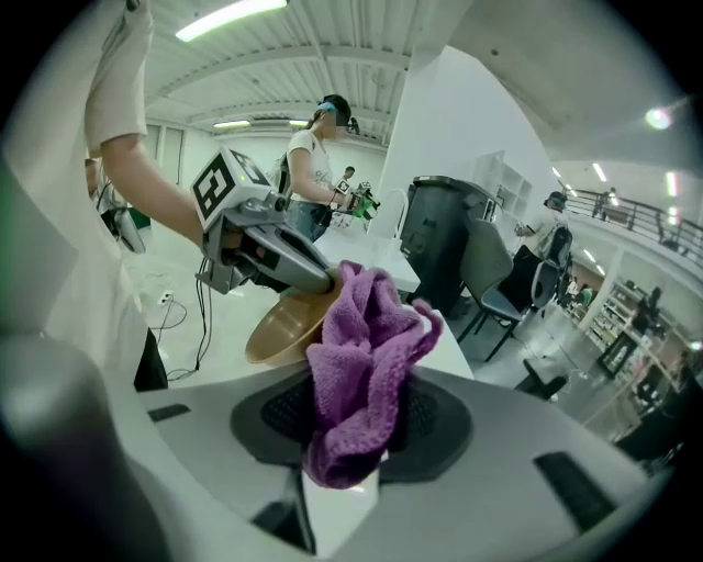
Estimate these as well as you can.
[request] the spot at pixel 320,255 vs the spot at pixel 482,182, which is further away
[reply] the spot at pixel 482,182
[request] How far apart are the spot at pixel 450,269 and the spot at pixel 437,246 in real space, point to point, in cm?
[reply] 19.2 cm
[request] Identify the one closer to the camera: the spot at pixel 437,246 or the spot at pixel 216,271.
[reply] the spot at pixel 216,271
